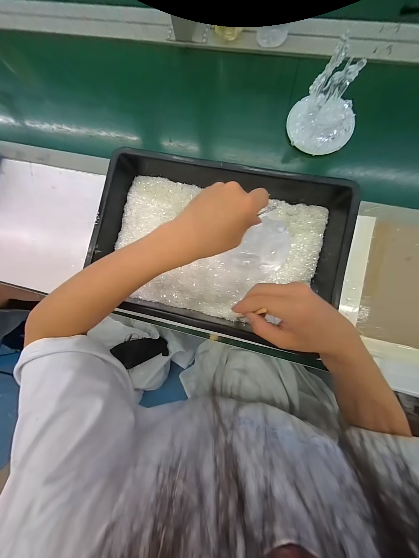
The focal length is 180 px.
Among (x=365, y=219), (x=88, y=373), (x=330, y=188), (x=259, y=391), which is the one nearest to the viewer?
(x=88, y=373)

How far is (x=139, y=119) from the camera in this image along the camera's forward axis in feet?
1.675

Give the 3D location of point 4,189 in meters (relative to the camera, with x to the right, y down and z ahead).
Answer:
(-0.486, -0.212, 0.436)

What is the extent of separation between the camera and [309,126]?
0.355m

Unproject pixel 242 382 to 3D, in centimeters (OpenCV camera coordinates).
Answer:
(7.8, 24.1, 42.6)

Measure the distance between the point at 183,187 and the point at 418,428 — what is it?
1330 millimetres

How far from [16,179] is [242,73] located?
61.5 centimetres

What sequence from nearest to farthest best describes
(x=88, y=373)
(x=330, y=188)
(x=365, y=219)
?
(x=88, y=373)
(x=330, y=188)
(x=365, y=219)

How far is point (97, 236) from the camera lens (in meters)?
0.318

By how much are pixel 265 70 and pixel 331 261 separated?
0.516m

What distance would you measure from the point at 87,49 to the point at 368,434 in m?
1.060

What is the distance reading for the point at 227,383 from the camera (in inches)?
16.81

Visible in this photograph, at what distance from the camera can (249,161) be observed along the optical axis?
0.396 metres

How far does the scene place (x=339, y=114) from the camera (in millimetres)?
352

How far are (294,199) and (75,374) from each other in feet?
1.445

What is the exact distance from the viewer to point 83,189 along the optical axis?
0.424m

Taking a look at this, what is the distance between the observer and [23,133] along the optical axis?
0.453 m

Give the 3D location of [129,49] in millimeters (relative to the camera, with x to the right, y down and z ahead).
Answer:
(-191, -551, 440)

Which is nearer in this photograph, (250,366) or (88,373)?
(88,373)

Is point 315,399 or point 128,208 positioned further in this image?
point 315,399

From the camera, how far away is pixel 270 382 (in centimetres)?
41.6

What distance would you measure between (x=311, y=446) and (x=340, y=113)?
56.9cm

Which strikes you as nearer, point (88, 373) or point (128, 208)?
point (88, 373)
